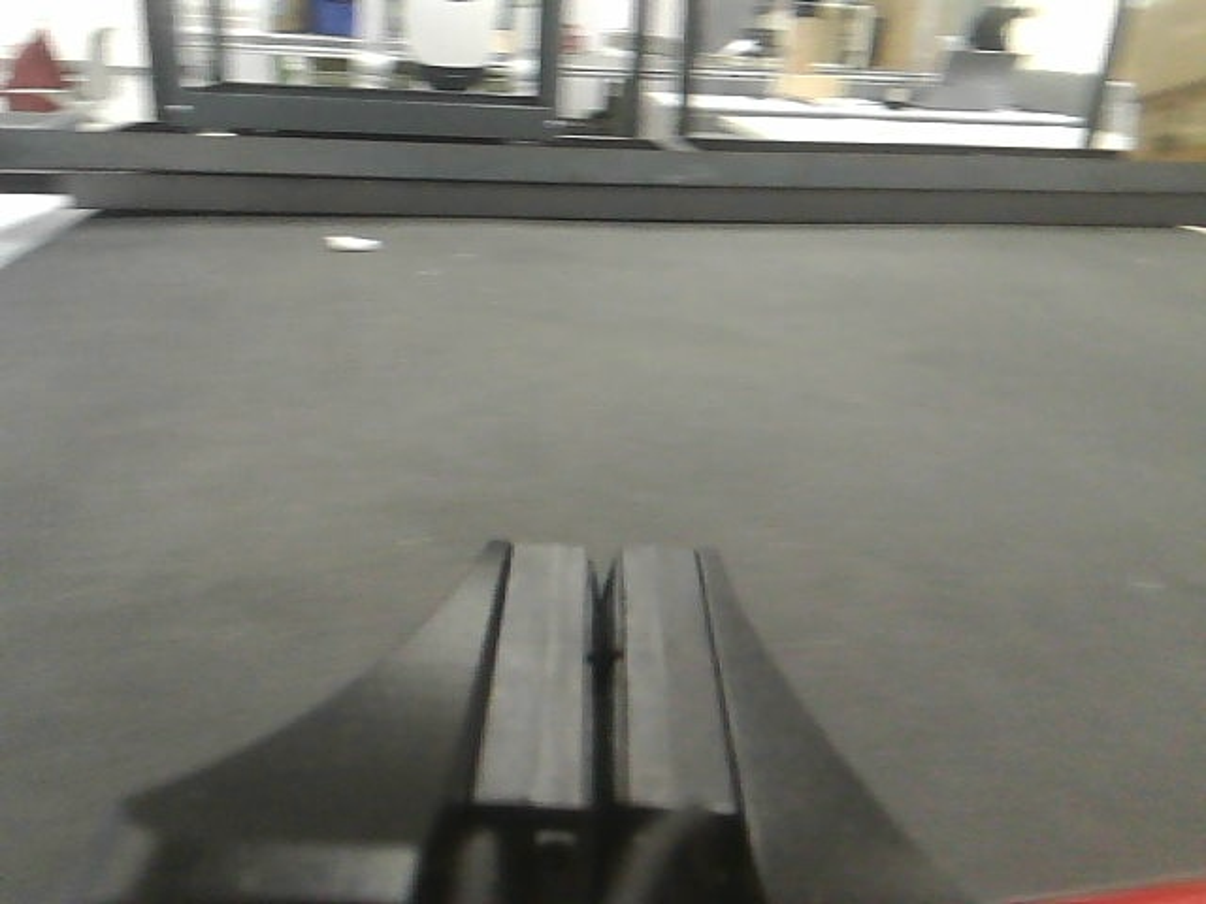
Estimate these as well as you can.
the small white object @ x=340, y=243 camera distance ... 84.9cm
